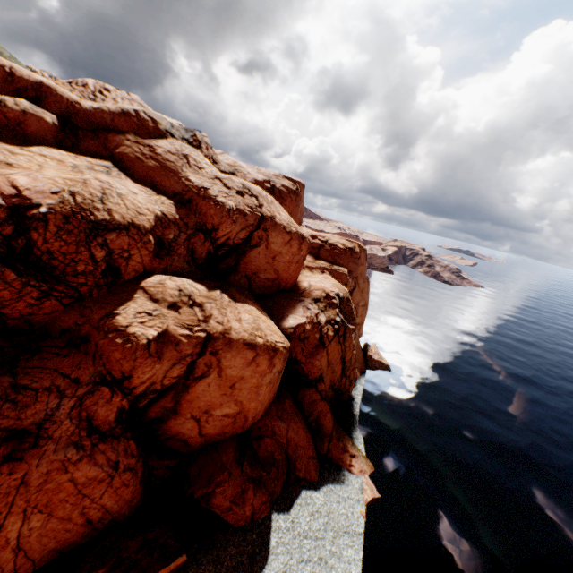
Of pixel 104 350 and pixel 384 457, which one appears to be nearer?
pixel 104 350

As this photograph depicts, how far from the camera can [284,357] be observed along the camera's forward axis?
26.9 metres

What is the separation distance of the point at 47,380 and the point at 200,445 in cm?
1350

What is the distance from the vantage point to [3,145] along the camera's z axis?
861 inches

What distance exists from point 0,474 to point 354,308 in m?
50.9

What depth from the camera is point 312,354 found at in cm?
3216

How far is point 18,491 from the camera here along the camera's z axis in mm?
15484

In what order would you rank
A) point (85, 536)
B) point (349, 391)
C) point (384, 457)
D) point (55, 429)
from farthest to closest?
1. point (349, 391)
2. point (384, 457)
3. point (85, 536)
4. point (55, 429)

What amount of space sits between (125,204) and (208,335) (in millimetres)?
11889

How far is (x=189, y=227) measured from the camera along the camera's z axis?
28281 millimetres

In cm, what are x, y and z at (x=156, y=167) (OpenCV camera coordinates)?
(-1299, -1183, 2858)

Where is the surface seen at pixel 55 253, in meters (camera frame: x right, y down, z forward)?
(-14.81, -2.09, 18.33)

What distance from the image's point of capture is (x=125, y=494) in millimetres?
19641

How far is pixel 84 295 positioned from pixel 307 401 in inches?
928

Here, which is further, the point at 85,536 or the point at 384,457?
the point at 384,457

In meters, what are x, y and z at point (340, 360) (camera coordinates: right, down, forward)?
(6.91, 9.42, 36.53)

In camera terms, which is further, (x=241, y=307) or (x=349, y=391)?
(x=349, y=391)

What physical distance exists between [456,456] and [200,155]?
47953 mm

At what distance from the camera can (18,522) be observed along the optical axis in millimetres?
15703

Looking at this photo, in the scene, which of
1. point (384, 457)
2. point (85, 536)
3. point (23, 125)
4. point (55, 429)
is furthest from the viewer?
point (384, 457)

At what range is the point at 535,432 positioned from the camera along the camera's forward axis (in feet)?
144

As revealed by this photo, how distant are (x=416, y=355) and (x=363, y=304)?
15.4 meters

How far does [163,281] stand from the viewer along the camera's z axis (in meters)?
23.6
